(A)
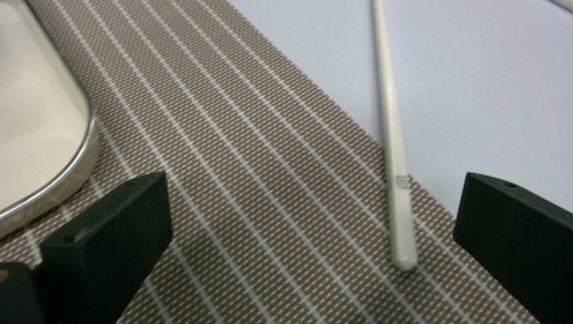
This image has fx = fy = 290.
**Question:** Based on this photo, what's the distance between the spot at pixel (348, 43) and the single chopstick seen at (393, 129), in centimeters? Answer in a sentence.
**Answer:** The estimated distance from the single chopstick seen at (393, 129) to the spot at pixel (348, 43) is 5.6 centimetres.

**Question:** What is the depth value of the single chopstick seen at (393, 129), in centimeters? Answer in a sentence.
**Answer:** Along the camera's viewing axis, the single chopstick seen at (393, 129) is 12.9 centimetres out.

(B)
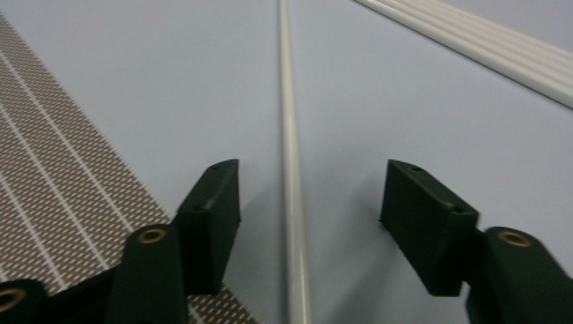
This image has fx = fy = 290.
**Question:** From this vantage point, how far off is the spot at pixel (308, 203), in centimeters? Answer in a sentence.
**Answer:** From where the picture was taken, the spot at pixel (308, 203) is about 11.2 centimetres away.

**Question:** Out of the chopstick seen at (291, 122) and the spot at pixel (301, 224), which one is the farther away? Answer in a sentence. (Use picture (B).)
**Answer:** Of the two, the chopstick seen at (291, 122) and the spot at pixel (301, 224), the farther is the chopstick seen at (291, 122).

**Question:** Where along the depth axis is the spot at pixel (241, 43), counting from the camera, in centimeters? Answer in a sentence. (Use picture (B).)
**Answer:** The camera is separated from the spot at pixel (241, 43) by 16.0 centimetres.

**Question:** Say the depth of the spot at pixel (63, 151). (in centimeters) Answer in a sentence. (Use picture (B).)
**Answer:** From the lens, the spot at pixel (63, 151) is about 12.3 centimetres away.

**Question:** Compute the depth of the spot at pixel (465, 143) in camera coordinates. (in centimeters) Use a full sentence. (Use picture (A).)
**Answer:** The camera's distance to the spot at pixel (465, 143) comes out to 12.9 centimetres.

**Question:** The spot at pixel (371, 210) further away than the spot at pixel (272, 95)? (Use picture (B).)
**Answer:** No.

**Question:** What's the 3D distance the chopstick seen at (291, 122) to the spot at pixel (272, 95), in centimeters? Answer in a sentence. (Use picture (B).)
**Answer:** In the real scene, the chopstick seen at (291, 122) and the spot at pixel (272, 95) are separated by 1.9 centimetres, point to point.

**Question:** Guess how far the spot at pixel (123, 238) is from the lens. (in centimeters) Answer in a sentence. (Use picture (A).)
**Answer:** From where the picture was taken, the spot at pixel (123, 238) is about 6.5 centimetres away.

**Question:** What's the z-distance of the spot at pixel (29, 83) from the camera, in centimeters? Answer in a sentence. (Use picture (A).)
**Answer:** The camera is separated from the spot at pixel (29, 83) by 13.2 centimetres.

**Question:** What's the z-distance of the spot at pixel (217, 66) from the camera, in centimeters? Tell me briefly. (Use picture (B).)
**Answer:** The depth of the spot at pixel (217, 66) is 15.1 centimetres.

